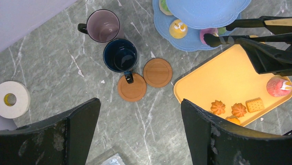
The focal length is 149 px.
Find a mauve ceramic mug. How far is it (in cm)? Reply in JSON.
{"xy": [102, 26], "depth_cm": 44.7}
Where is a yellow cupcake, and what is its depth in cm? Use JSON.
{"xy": [178, 28], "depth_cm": 42.6}
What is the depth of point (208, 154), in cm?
8.4
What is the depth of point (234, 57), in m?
0.452
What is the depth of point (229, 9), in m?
0.352
